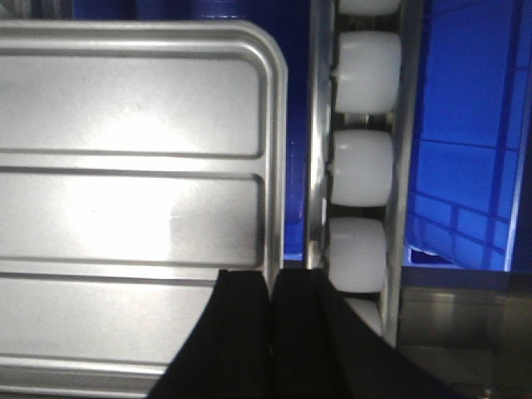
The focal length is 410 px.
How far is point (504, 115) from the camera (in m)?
0.396
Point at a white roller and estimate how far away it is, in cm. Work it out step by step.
Position in the image: (362, 166)
Edge pixels: (361, 206), (363, 130)
Size in the image = √((363 - 361)² + (206 - 130)²) = 76 px
Real size ≈ 3.1 cm
Depth = focal length × real size / size in the image = 410 × 3.1 / 76 = 16.7 cm
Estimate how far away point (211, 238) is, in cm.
16.7
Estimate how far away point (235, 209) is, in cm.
16.4
